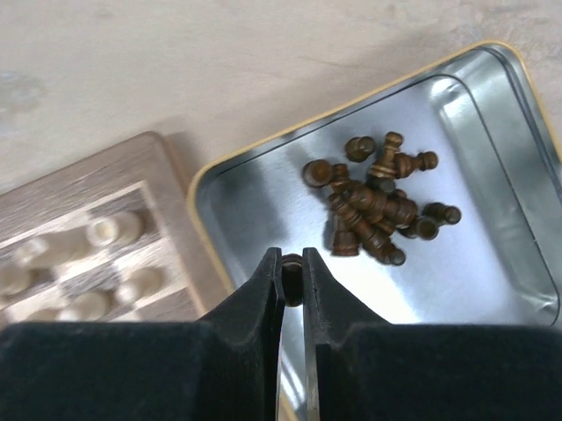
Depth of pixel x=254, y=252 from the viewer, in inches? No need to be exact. about 9 inches
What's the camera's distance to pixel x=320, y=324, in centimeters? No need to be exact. about 8 centimeters
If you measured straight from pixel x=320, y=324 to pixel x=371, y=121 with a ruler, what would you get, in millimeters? about 184 millimeters
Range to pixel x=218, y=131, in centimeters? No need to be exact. about 23 centimeters
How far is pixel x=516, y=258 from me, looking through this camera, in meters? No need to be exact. about 0.24 meters
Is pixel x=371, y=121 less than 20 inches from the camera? yes
